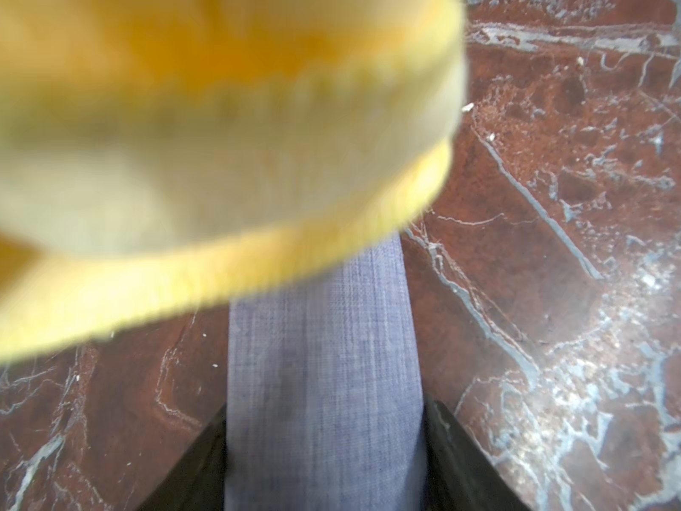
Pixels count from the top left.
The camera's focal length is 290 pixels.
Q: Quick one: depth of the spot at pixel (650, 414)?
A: The spot at pixel (650, 414) appears at a camera distance of 9.1 cm.
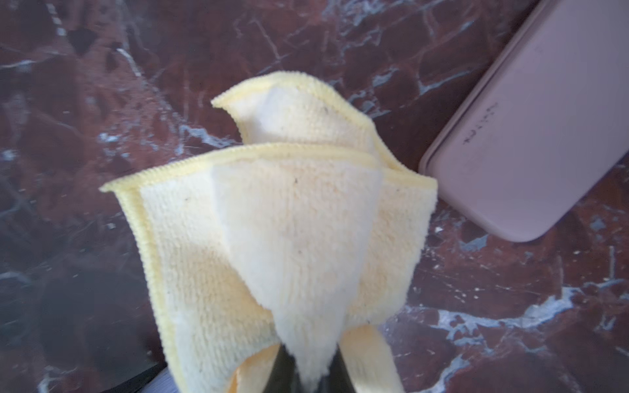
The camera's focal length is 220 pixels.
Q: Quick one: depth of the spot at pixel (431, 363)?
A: The spot at pixel (431, 363) appears at a camera distance of 16.4 cm.
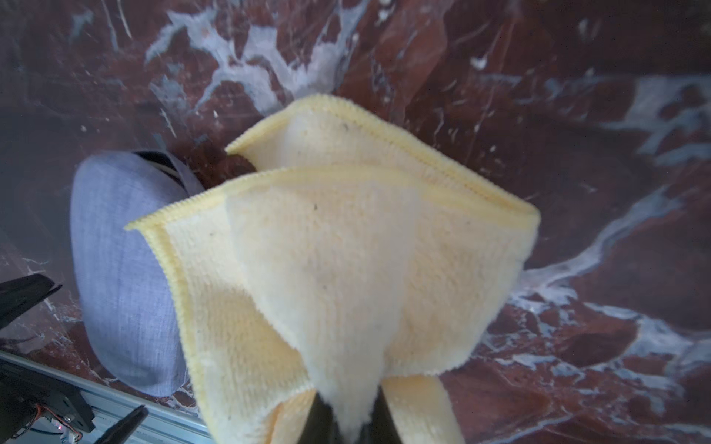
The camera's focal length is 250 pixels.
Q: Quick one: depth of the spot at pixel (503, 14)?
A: The spot at pixel (503, 14) appears at a camera distance of 7.5 cm.
